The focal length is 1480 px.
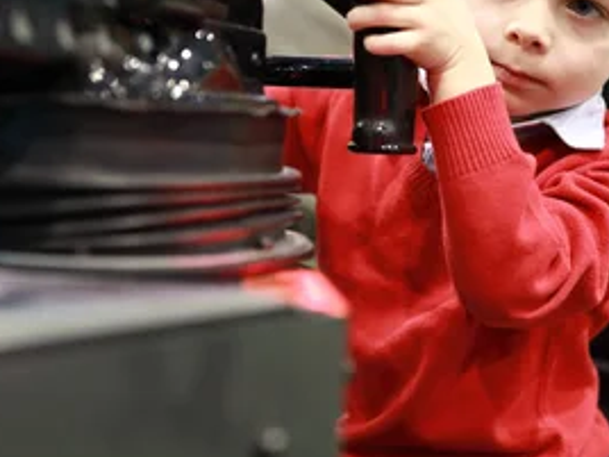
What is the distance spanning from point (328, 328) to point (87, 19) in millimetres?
150

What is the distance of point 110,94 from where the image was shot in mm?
572

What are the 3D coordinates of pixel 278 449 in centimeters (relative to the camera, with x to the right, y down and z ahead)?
(-1, 8, 54)

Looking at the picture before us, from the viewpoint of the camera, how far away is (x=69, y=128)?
0.57 metres

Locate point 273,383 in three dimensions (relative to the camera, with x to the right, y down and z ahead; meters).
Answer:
(-0.01, 0.06, 0.54)

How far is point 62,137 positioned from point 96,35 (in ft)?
0.14

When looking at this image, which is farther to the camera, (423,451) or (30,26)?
(423,451)

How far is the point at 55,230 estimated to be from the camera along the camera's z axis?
1.90 feet

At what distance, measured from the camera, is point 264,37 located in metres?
0.66

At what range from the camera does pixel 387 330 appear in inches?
37.2

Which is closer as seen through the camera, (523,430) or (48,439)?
(48,439)

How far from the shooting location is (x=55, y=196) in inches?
22.7

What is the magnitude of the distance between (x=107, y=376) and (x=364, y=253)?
0.49m

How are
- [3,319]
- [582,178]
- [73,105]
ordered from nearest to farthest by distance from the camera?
[3,319] < [73,105] < [582,178]

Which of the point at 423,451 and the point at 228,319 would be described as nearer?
the point at 228,319

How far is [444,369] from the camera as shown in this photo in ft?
3.03

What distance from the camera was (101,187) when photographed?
573 mm

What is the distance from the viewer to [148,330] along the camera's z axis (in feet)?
1.63

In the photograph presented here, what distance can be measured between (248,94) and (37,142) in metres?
0.10

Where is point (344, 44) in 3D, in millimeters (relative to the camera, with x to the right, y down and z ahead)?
(27, -126, 1006)

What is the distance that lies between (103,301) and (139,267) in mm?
58

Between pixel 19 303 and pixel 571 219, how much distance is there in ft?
1.43

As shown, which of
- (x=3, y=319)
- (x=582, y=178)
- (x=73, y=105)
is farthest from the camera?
(x=582, y=178)
